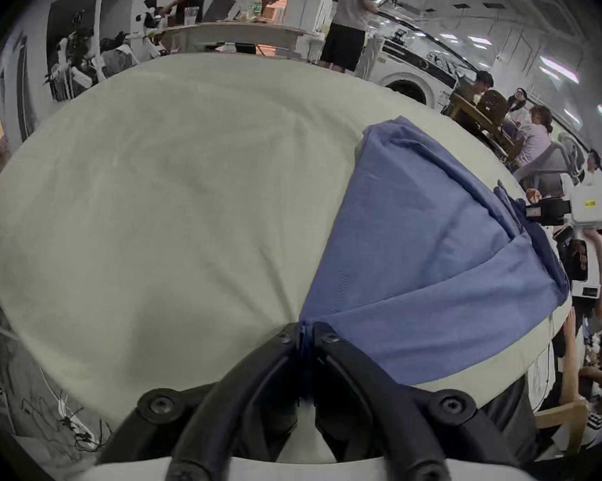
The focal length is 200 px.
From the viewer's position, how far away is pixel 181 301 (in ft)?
0.34

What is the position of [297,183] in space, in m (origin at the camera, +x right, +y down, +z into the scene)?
(-0.003, -0.045, 0.154)

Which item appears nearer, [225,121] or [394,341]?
[394,341]

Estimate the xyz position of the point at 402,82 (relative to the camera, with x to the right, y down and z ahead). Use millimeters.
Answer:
(651, -1024, 908)

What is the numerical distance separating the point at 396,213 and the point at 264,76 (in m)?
0.39

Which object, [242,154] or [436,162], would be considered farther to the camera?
[436,162]

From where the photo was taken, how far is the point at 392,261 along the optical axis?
159 millimetres

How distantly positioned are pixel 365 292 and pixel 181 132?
0.755 ft

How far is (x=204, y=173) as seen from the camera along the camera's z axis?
146 millimetres

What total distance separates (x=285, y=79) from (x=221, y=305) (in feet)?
1.47

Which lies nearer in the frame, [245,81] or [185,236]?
[185,236]

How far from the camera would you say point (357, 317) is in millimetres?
139

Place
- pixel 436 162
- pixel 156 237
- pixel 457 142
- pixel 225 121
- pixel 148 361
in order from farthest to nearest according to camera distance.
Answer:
pixel 457 142, pixel 436 162, pixel 225 121, pixel 156 237, pixel 148 361

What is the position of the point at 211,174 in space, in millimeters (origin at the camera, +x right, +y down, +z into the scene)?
(-73, -53, 146)

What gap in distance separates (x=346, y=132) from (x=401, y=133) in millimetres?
115

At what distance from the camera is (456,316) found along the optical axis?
0.475ft

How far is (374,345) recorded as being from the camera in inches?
5.18

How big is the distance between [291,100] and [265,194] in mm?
202

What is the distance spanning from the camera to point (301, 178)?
0.514ft

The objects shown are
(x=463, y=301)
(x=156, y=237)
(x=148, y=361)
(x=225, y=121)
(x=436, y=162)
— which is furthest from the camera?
(x=436, y=162)

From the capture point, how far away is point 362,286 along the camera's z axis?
148mm

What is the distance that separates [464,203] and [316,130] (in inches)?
9.01

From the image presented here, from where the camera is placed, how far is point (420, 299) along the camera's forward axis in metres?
0.15
